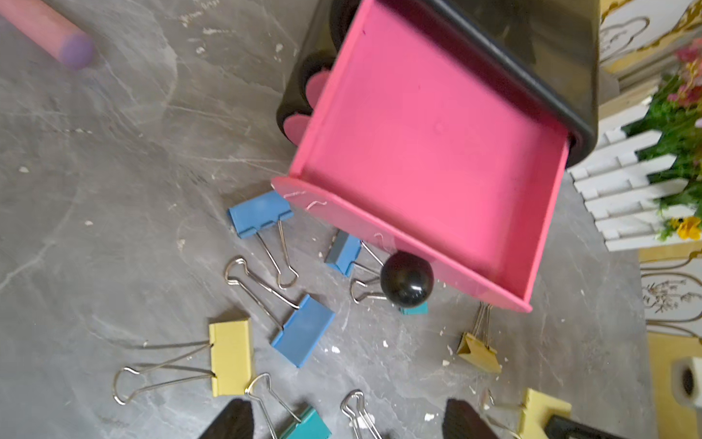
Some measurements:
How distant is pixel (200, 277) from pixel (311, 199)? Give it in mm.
147 mm

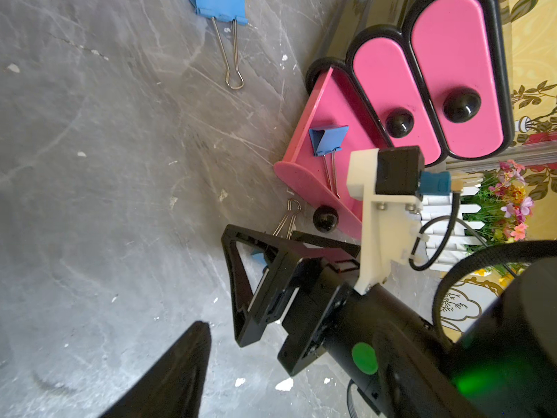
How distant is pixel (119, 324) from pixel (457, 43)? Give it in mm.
329 mm

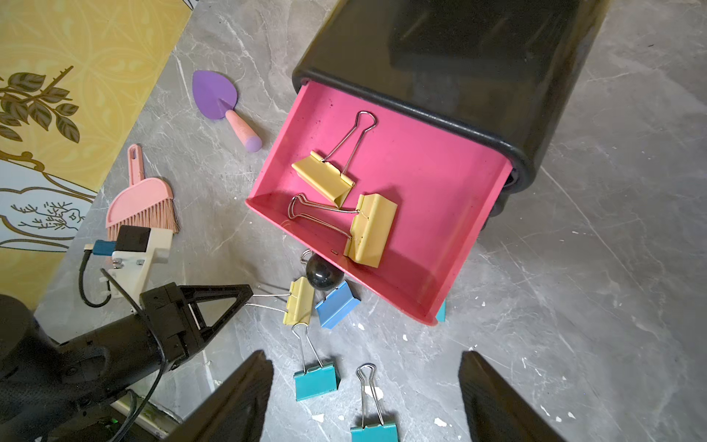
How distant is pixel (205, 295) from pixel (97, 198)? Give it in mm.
350 mm

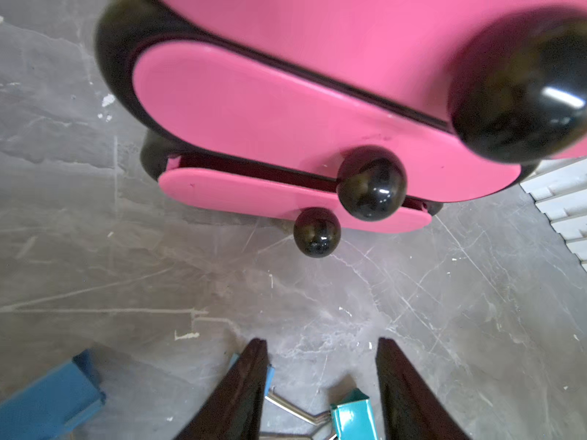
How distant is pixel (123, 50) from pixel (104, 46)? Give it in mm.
6 mm

